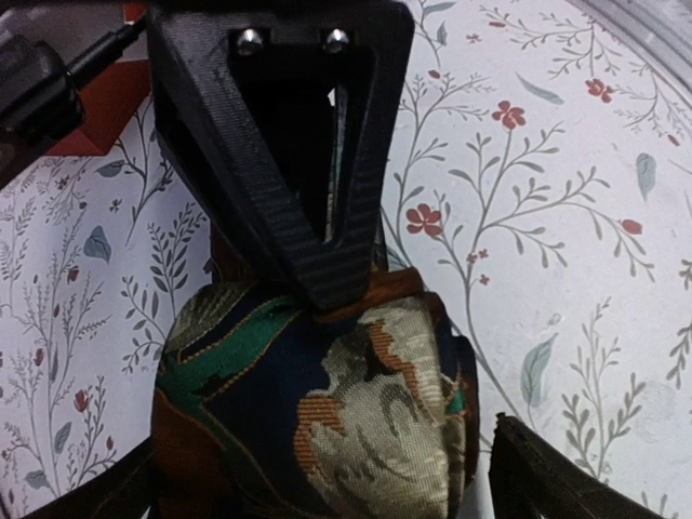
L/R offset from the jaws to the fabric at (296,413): left 0.9 cm
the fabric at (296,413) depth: 6.5 cm
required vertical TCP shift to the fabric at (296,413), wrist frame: up 3.2 cm
